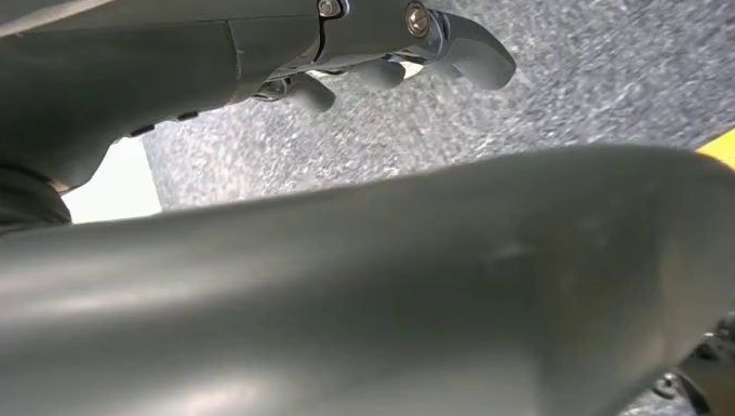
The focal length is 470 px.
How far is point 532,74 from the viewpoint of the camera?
1.915ft

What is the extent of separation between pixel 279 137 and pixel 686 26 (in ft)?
2.297

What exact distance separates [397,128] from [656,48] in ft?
1.202

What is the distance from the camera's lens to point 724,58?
45.1cm

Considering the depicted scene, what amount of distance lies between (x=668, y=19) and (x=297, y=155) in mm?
636

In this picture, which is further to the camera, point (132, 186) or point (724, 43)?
point (132, 186)

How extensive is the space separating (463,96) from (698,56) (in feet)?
0.917

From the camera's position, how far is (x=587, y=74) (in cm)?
54.0

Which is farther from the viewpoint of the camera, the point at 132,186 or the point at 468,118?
the point at 132,186

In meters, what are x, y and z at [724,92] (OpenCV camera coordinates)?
(0.356, -0.115, 0.454)

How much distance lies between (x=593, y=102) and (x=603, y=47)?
0.204ft

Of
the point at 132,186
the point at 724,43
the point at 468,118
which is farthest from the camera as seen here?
the point at 132,186

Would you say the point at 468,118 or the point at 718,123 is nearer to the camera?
the point at 718,123

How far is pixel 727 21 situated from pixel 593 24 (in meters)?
0.127

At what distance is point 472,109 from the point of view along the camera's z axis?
64.8 centimetres

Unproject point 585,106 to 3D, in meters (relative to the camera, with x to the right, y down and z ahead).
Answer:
(0.257, -0.120, 0.545)

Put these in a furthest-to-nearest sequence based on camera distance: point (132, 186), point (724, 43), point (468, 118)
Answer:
point (132, 186)
point (468, 118)
point (724, 43)

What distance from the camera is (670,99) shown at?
1.591 ft

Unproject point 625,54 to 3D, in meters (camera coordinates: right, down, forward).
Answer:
(0.287, -0.171, 0.509)

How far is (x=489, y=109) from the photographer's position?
0.631 metres

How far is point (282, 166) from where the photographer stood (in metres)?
0.951

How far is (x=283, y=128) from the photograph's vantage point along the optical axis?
935 mm

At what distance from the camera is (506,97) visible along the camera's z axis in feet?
2.005
